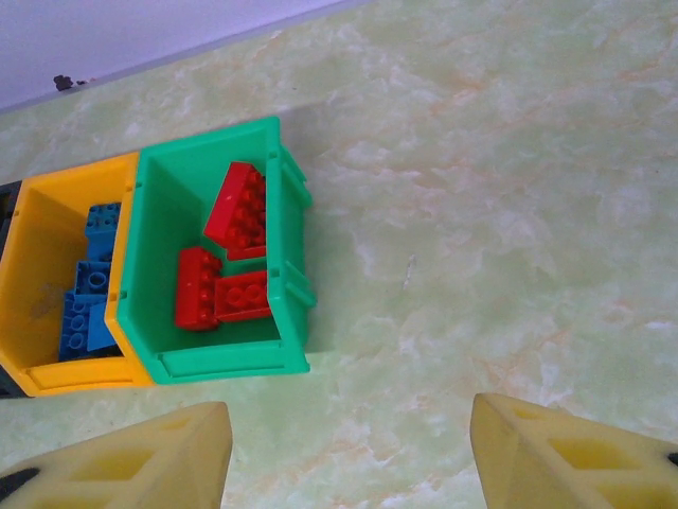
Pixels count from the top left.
Q1. Which of the green container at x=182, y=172 and the orange bin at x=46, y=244 sits nearer to my fingertips?
1) the orange bin
2) the green container
A1. 2

